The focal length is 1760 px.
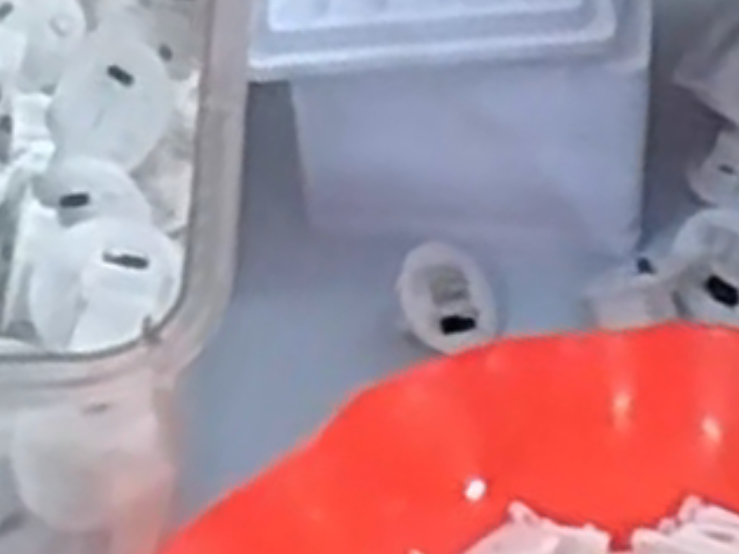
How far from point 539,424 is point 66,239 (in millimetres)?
115

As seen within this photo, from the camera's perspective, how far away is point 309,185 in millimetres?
509

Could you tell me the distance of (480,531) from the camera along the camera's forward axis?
1.342 ft

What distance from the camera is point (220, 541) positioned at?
0.381m

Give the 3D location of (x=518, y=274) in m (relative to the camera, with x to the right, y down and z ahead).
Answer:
(0.043, -0.001, 0.504)

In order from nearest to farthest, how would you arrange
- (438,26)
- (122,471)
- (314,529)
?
(122,471)
(314,529)
(438,26)

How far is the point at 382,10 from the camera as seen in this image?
460mm

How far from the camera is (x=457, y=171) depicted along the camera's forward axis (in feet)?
1.624

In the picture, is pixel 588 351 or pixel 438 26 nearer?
pixel 588 351

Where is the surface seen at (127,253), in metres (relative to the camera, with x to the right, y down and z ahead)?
(-0.051, -0.005, 0.377)

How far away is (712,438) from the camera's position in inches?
15.65

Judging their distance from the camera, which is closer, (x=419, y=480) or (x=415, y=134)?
(x=419, y=480)

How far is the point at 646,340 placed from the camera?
1.318 feet

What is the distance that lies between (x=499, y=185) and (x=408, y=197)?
0.087ft

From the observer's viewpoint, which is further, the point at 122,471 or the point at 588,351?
the point at 588,351

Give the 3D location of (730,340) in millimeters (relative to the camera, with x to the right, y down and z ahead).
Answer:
(82, 14, 396)

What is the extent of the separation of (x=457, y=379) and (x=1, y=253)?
104 mm

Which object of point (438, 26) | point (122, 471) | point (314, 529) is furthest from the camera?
point (438, 26)

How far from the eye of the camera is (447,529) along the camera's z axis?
0.406 m

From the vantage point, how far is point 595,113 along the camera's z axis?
0.471 meters

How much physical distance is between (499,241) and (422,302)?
0.036 m

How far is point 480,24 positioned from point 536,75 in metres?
0.024

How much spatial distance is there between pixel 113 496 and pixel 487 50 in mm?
164
